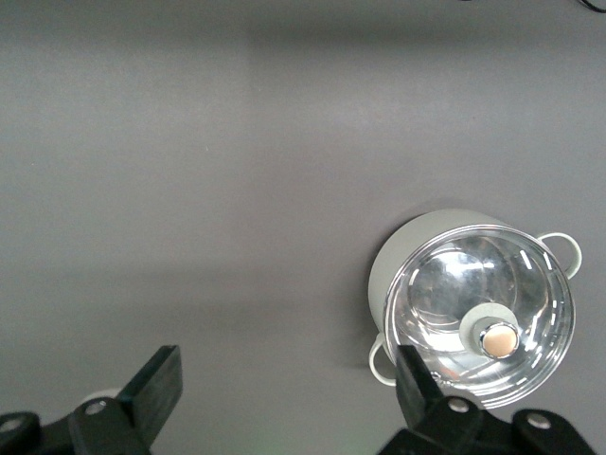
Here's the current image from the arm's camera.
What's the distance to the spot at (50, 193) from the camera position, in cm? 57.2
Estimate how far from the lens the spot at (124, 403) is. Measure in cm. 11.5
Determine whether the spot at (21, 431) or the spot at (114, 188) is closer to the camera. spot at (21, 431)
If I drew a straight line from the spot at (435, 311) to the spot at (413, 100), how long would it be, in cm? 32.0
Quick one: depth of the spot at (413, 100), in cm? 54.2
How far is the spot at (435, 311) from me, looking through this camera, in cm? 56.1
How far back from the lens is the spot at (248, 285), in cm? 59.8
